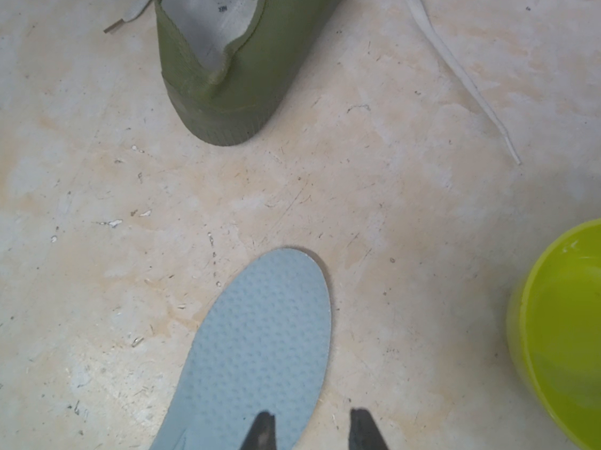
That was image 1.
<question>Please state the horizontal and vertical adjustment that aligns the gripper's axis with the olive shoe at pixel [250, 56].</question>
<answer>left: 4.0 centimetres, then up: 6.9 centimetres</answer>
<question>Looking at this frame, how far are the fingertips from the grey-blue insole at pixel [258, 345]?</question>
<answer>13.2 centimetres</answer>
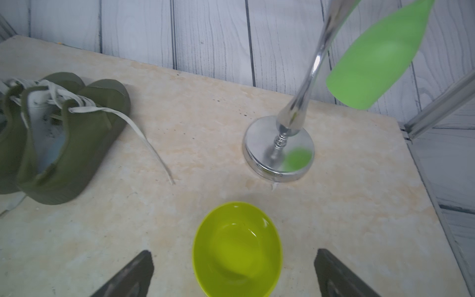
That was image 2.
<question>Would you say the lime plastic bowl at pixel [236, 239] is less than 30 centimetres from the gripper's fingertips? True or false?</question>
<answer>true</answer>
